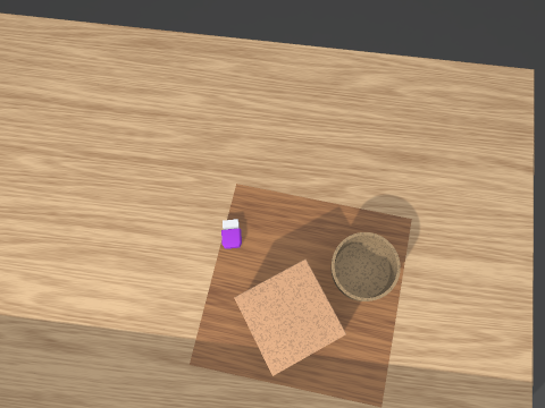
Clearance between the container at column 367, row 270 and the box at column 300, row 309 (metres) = 0.021
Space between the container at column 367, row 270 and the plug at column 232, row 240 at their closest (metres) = 0.136
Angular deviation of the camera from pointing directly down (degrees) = 15
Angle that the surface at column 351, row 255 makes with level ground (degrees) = 0
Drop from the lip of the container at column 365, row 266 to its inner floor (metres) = 0.052
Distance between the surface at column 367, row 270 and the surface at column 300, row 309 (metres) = 0.132
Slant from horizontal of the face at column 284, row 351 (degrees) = 0
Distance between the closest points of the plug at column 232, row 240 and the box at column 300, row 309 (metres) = 0.069
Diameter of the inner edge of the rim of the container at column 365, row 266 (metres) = 0.085
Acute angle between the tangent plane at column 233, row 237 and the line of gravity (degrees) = 88
